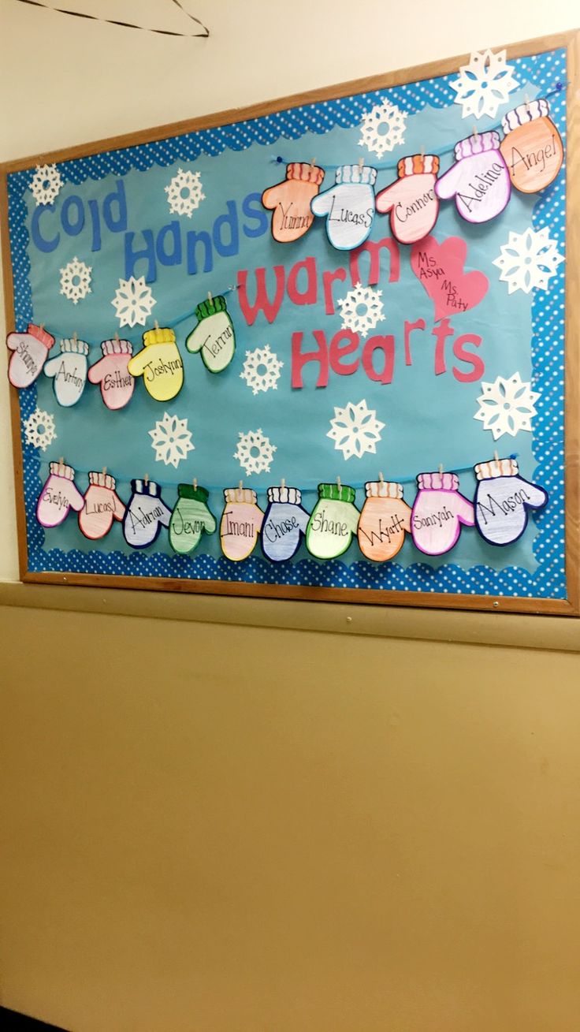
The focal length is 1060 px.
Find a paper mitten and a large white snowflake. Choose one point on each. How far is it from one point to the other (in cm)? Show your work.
Paper mitten: at (532, 146), depth ≈ 241.0 cm
Large white snowflake: at (529, 260), depth ≈ 244.1 cm
Difference across the image ≈ 25.3 cm
Depth difference = 244.1 - 241.0 = 3.1 cm
Straight-line distance = √(difference across the image² + depth difference²) = √(25.3² + 3.1²) = 25.5 cm
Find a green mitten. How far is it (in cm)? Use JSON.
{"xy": [213, 334], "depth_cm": 276.8}
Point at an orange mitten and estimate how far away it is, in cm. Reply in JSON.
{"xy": [293, 201], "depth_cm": 264.6}
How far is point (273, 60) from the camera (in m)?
2.681
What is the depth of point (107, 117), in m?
2.916
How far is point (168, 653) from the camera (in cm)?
293.8
